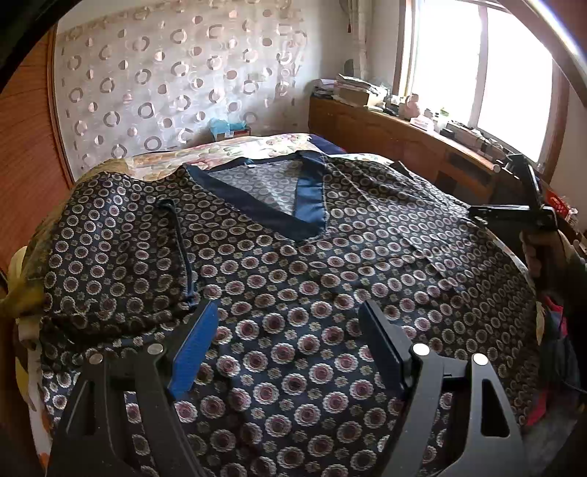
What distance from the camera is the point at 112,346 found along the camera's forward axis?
12.5 cm

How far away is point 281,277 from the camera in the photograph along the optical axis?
197mm

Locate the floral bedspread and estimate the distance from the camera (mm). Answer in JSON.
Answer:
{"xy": [235, 145], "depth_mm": 1211}

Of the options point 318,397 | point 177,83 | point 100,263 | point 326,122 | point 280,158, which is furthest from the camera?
point 326,122

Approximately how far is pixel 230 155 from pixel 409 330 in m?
1.169

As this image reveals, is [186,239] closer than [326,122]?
Yes

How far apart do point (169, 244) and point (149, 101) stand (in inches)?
74.28

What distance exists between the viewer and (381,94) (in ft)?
4.673

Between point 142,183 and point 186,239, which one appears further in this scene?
point 142,183

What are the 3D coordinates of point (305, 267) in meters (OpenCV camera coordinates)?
(0.018, 0.019, 0.206)

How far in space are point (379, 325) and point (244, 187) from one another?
0.268 meters

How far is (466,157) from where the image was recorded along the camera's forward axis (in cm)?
91.8

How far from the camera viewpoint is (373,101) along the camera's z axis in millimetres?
1425

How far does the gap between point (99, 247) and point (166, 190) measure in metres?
0.144

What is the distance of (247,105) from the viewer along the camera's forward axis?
1.728m

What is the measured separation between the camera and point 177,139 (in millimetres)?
1644

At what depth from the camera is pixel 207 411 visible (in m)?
0.108

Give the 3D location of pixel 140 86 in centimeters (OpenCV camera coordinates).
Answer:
(-116.8, -128.6, 117.6)
